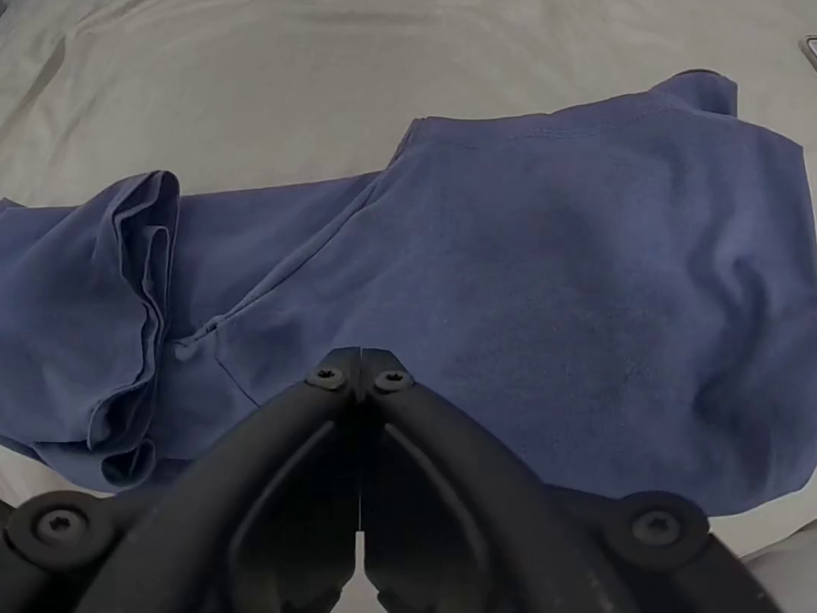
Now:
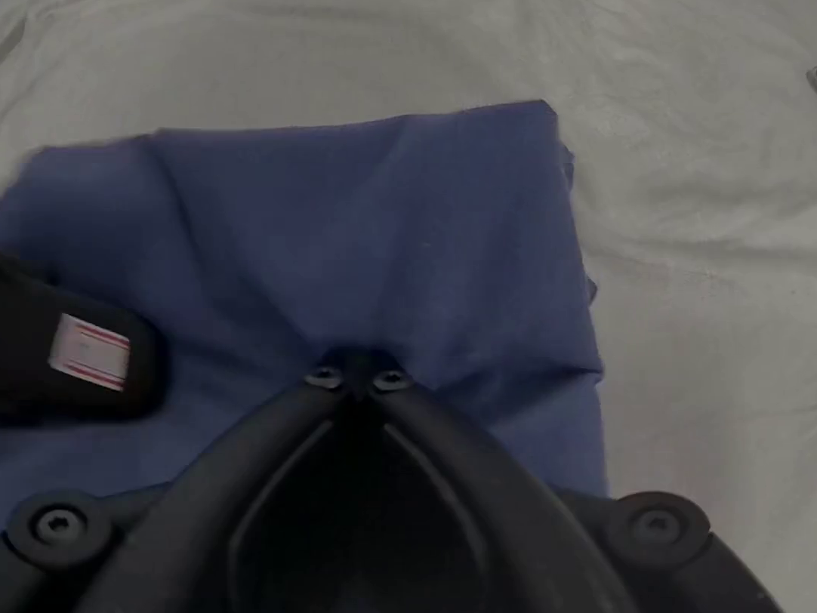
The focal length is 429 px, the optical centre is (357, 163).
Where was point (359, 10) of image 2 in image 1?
[404, 14]
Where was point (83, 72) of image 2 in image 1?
[144, 88]
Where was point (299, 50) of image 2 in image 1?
[357, 54]
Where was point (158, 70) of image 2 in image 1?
[224, 81]
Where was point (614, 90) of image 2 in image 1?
[632, 73]
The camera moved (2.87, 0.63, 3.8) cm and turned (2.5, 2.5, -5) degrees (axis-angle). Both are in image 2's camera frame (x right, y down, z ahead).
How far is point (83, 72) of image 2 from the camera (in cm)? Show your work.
Same point in image 1: (144, 88)
Lens distortion: too large to triangulate
Estimated depth ≈ 30.5 cm
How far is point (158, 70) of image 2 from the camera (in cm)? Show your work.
Same point in image 1: (224, 81)
Lens distortion: too large to triangulate
Estimated depth ≈ 27.6 cm
